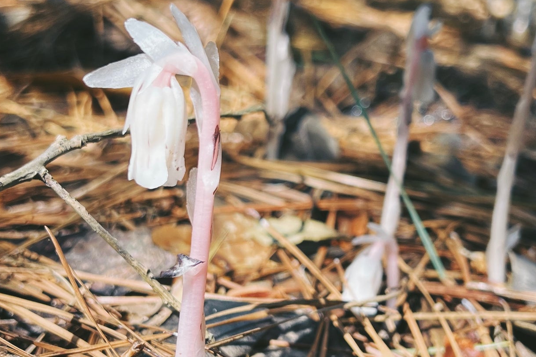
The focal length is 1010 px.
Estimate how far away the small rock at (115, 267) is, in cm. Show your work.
Opposite edges: (65, 256), (175, 257)
Actual size ≈ 2.5 cm
Size in the image = sqrt((175 - 65)^2 + (257 - 256)^2) = 110 px
Depth = focal length * actual size / size in the image = 1010 * 2.5 / 110 = 23.0 cm
